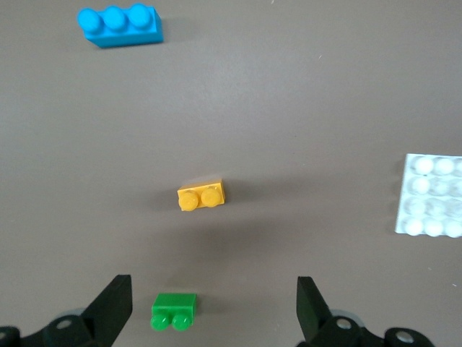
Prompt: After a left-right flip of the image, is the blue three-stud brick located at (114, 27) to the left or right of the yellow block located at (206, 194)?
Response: Right

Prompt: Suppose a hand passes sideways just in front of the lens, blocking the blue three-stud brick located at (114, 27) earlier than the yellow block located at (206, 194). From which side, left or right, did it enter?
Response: Left

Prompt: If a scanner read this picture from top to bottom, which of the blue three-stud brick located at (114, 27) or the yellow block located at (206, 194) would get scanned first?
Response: The blue three-stud brick

